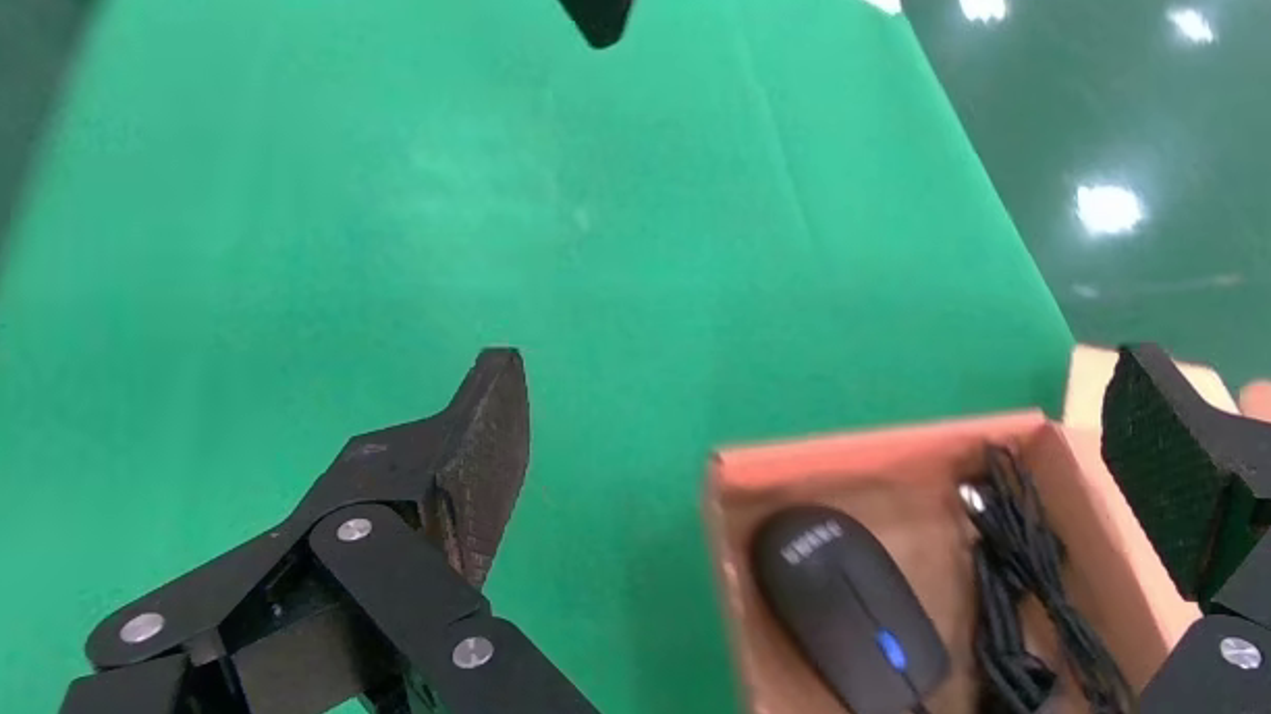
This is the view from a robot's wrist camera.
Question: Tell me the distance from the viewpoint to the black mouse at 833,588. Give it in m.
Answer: Around 0.376 meters.

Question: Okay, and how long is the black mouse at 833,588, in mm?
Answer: Around 96 millimeters.

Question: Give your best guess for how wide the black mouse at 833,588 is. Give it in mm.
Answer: Around 53 millimeters.

